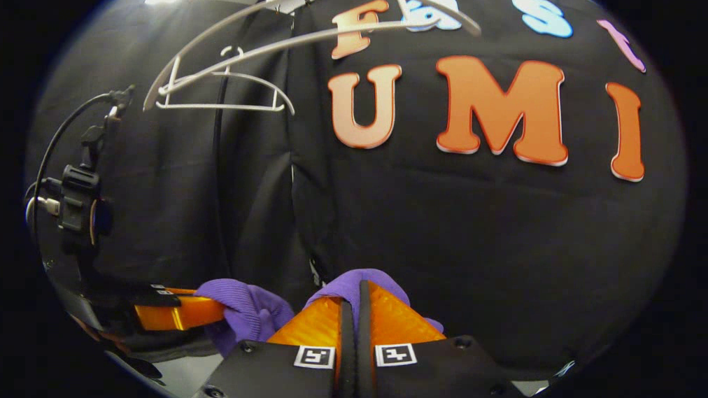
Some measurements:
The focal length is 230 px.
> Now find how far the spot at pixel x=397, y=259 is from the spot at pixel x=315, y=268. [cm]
~57.2cm.
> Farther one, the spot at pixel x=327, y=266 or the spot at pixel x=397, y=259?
The spot at pixel x=327, y=266.
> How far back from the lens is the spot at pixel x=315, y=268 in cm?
~116.7cm.
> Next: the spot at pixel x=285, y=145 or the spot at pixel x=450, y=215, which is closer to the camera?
The spot at pixel x=450, y=215.
